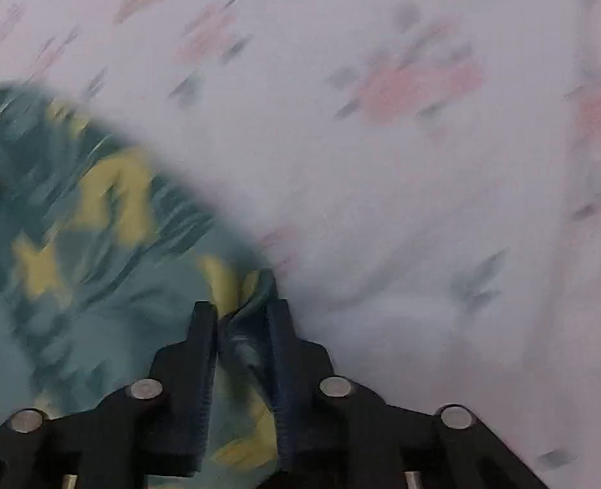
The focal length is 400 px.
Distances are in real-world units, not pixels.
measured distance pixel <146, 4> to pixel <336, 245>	16.5 cm
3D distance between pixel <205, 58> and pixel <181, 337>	11.2 cm
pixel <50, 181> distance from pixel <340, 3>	15.6 cm
